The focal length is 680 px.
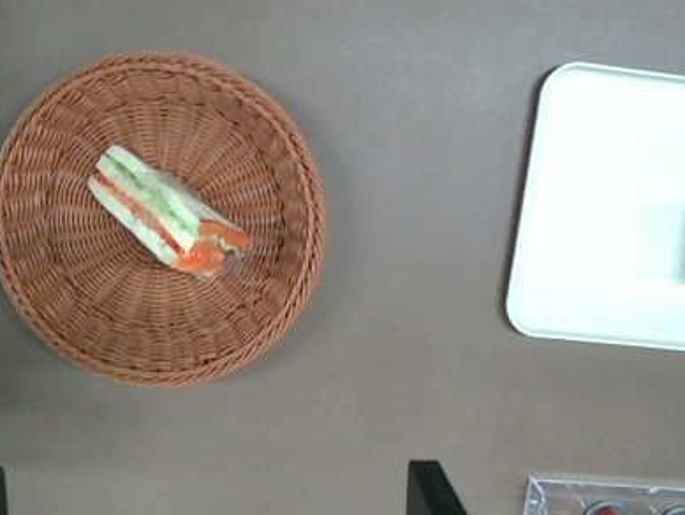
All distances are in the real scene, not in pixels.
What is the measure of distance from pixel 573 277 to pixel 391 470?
26.7 centimetres

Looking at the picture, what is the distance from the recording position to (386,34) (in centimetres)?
63.0

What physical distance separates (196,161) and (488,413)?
0.387 m

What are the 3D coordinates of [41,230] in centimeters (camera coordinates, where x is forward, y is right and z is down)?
(61.1, -27.7, -2.5)

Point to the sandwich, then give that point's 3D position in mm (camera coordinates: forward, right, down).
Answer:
(166, 212), at (536, -140, -36)

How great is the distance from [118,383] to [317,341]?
201 mm

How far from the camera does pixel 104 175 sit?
0.593m

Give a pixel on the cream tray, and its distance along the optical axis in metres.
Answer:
(615,251), 0.689 metres

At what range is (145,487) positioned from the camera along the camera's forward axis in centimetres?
68.8

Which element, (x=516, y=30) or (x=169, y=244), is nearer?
(x=169, y=244)

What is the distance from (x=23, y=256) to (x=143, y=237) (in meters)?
0.128

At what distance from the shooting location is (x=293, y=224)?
2.058 ft

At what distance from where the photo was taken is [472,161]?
2.164 feet

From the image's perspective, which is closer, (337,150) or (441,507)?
(441,507)

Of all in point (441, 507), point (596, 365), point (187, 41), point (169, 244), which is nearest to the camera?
point (441, 507)

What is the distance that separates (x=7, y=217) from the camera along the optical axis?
0.578 metres

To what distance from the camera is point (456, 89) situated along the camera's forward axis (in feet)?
2.117

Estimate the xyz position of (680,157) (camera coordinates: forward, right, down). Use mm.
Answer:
(677, 327, -97)

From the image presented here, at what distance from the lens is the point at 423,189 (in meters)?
0.660

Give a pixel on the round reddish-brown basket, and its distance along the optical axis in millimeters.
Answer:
[69,304], 620 millimeters
